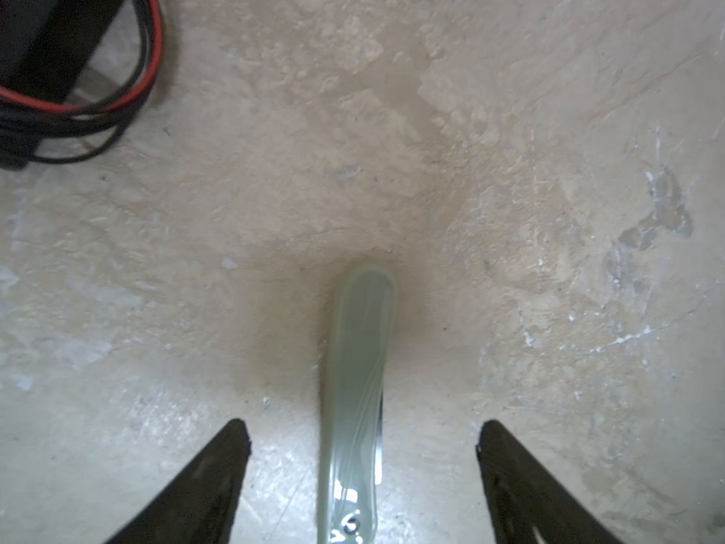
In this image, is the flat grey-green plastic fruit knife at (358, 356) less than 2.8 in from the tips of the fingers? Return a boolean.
True

